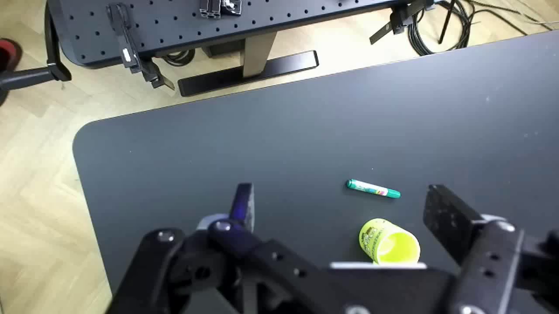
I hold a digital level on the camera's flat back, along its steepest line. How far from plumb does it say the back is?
around 82°
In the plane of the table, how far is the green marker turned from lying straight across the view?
around 15°
